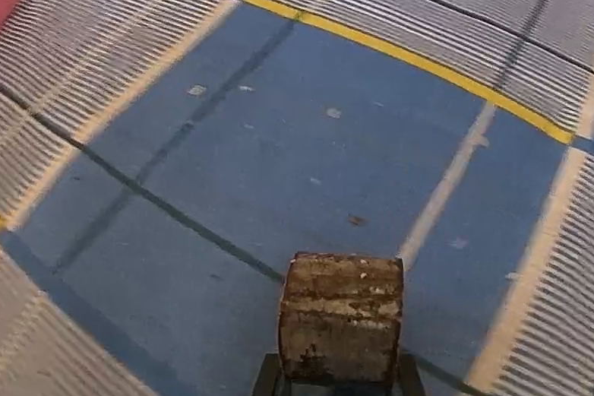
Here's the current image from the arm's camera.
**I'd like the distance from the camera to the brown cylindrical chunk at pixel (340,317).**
0.102 metres

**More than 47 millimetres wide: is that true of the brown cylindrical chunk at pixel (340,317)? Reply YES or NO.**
NO

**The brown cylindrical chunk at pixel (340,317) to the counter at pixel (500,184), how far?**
0.088 metres

